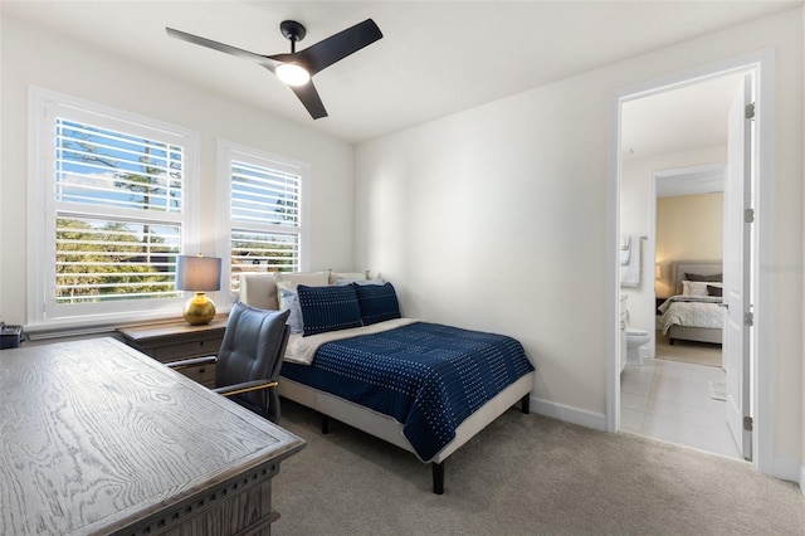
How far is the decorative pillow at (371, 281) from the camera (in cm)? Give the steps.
Endpoints: (351, 281), (386, 281)
Actual size: about 37.2 cm
Apparent size = 386 - 351 = 35 px
Focal length: about 350 px
Depth = focal length * actual size / apparent size = 350 * 37.2 / 35 = 372.0 cm
